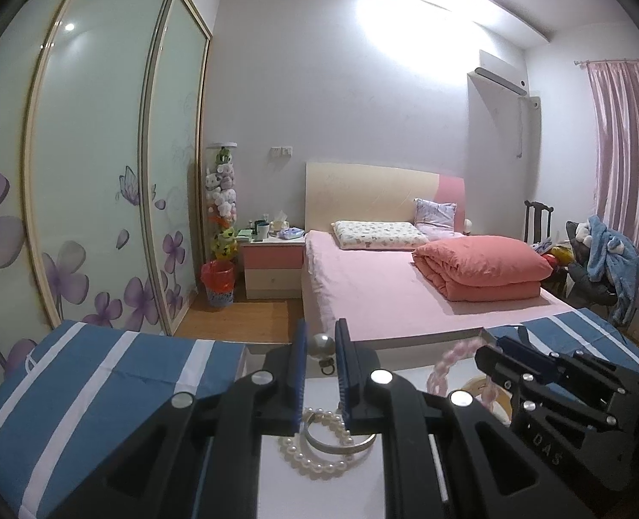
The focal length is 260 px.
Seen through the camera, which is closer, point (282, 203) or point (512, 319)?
point (512, 319)

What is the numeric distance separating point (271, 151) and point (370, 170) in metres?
0.826

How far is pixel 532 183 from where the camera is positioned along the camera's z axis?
2255 millimetres

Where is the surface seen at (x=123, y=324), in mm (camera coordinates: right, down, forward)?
(-929, 303, 961)

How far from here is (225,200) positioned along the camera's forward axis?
186.8 cm

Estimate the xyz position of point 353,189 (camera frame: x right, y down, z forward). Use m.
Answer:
(0.275, -0.569, 2.069)

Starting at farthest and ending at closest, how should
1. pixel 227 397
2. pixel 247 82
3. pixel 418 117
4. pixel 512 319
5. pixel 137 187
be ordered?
pixel 418 117 → pixel 247 82 → pixel 137 187 → pixel 512 319 → pixel 227 397

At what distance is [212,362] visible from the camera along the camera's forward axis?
0.292 m

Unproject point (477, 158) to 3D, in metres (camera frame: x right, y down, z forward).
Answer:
(1.584, -1.023, 2.146)

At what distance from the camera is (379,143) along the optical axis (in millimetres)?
2040

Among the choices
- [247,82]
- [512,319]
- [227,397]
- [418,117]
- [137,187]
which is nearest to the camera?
[227,397]

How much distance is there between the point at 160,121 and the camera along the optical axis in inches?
46.73

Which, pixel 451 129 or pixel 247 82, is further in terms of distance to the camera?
pixel 451 129

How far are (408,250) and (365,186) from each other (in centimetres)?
66.1

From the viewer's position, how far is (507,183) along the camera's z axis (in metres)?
2.253

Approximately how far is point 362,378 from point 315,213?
205.4cm

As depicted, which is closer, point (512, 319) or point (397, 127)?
point (512, 319)

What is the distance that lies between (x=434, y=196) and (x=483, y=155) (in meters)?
0.818

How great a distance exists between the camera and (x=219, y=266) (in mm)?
1890

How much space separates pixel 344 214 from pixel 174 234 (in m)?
1.309

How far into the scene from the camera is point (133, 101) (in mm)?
889

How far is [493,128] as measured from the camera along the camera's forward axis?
206.3cm

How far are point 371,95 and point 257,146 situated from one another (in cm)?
106.1
